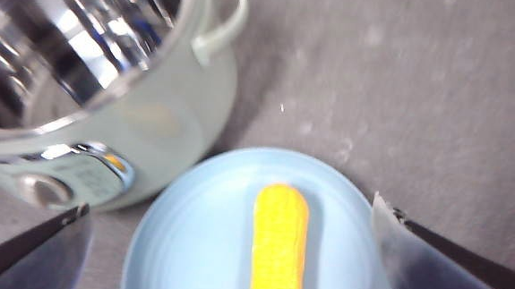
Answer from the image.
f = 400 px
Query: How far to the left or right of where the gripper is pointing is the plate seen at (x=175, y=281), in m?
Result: Left 0.047 m.
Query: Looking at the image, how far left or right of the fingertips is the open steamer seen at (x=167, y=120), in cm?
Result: Left 5.2 cm.
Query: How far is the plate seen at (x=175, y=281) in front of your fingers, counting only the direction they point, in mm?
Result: Around 144 mm.
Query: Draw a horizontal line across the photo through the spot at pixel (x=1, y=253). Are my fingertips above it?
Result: Yes.
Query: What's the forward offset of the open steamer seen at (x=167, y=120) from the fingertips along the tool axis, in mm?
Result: Around 176 mm.
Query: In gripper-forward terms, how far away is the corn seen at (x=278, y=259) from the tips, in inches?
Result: Around 4.4 in.
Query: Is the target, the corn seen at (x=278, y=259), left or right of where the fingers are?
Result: Right.
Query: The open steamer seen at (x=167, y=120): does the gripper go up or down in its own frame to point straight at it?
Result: Down.
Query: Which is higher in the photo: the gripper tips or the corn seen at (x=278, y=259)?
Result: The gripper tips.
